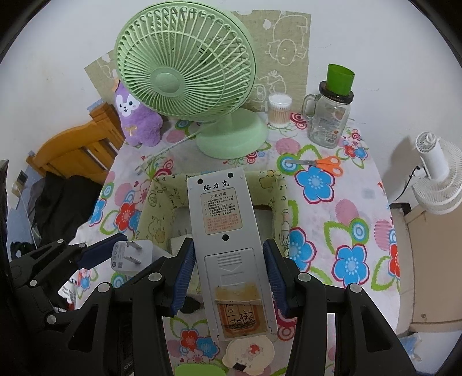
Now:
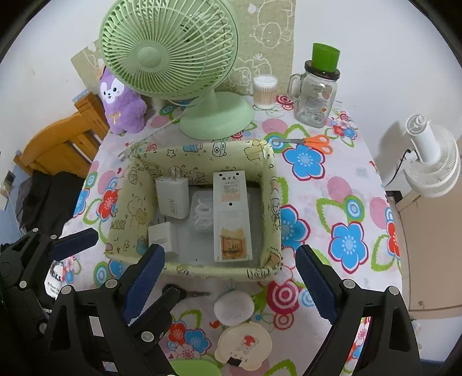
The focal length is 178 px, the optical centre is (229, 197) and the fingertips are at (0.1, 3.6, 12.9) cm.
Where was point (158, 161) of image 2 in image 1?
[176, 184]
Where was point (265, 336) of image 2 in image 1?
[269, 346]
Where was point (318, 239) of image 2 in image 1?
[323, 260]
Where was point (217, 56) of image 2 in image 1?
[235, 84]
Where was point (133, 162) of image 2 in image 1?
[152, 184]
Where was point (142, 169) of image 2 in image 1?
[160, 191]
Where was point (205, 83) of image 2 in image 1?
[222, 108]
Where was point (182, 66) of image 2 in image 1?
[199, 93]
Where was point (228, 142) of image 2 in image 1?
[244, 168]
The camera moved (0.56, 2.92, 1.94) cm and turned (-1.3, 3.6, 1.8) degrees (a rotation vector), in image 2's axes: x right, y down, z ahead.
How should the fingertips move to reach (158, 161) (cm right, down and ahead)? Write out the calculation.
In image 1: (176, 184)
Lens distortion: too large to triangulate
Depth by eye ≈ 23.7 cm
Right of the camera ≈ -10.2 cm
Down from the camera ≈ -5.2 cm
From the fingertips = (right, down, depth) − fingertips = (-10.2, -5.2, 23.7) − (0.1, 3.6, 12.9) = (-10.3, -8.8, 10.8) cm
If I closed now, would that point be between the fingertips? no
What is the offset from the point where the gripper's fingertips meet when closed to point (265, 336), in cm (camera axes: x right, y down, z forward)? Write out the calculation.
In image 1: (269, 346)
Lens distortion: too large to triangulate
Depth by eye ≈ 18.4 cm
Right of the camera ≈ 4.9 cm
Down from the camera ≈ 18.8 cm
From the fingertips = (right, down, depth) − fingertips = (4.9, 18.8, 18.4) − (0.1, 3.6, 12.9) = (4.8, 15.2, 5.5) cm
If I closed now, would that point be between the fingertips? no
